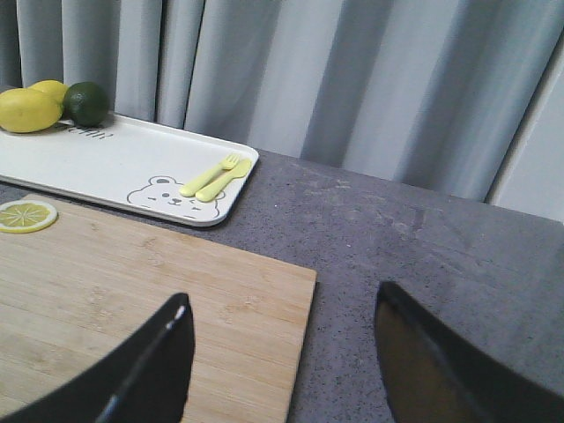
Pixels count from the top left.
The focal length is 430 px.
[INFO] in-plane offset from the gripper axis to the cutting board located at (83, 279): left 17.3 centimeters, down 12.4 centimeters
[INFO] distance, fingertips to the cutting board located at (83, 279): 31.3 centimeters
